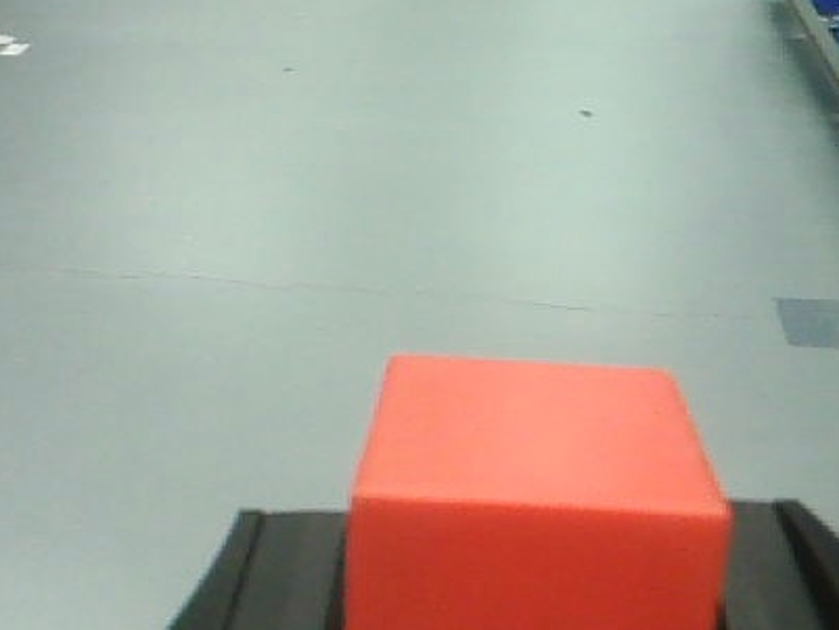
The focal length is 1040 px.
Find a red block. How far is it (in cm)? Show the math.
Position in the image: (542, 513)
Edge pixels: (348, 576), (718, 596)
Size in pixels = √((718 - 348)² + (596 - 576)²) = 371 px
Real size ≈ 3.6 cm
Depth = focal length · real size / size in pixels = 1040 · 3.6 / 371 = 10.1 cm
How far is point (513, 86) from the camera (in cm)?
242.7
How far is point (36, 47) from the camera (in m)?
2.554
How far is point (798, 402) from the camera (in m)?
1.586
